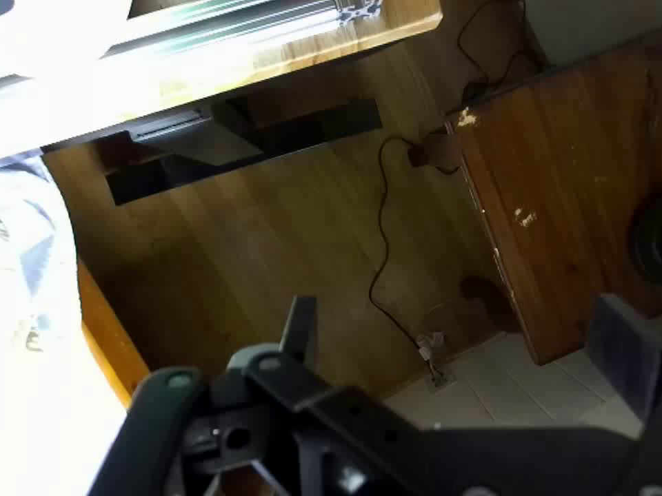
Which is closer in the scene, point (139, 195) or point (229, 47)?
point (229, 47)

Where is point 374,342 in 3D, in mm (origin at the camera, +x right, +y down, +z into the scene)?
(109, 233, 1245)

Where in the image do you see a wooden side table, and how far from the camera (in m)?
(572, 187), 0.706 m

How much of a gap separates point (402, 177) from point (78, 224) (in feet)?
2.485

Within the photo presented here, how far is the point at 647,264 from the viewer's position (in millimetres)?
696

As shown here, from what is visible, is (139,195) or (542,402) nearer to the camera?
(542,402)

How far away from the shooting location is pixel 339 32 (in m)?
0.433

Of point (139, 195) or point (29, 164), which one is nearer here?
point (29, 164)

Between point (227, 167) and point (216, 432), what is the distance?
3.512 ft

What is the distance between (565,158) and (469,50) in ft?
1.842

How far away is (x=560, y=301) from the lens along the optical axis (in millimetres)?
728

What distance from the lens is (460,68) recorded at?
1.161 metres

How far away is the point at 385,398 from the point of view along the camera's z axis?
4.072 feet

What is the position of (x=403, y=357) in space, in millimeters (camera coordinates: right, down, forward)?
(181, 272, 1245)

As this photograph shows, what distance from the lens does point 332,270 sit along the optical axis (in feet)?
4.027

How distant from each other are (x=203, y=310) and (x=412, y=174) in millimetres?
600

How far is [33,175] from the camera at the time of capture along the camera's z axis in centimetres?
75.9

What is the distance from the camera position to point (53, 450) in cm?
60.4
